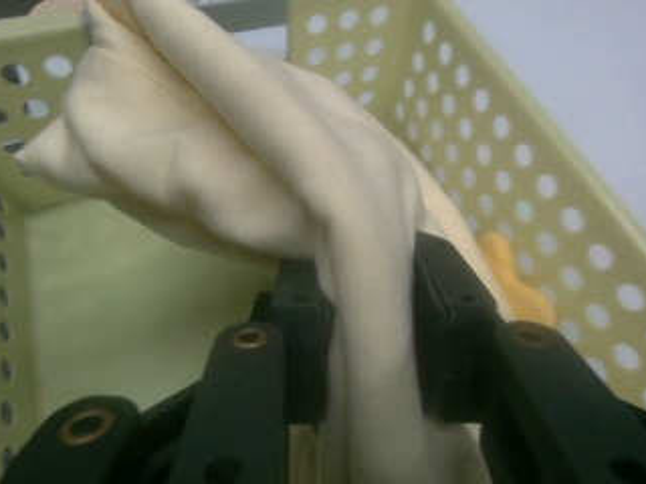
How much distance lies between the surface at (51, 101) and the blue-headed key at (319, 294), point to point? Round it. Blue-headed key not visible.
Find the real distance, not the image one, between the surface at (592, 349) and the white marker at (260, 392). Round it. Not found.
